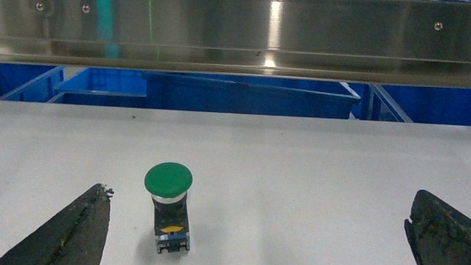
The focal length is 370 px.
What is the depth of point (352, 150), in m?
0.47
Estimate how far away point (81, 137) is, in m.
0.46
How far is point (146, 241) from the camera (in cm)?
32.5
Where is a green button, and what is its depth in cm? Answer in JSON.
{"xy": [169, 208], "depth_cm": 28.6}
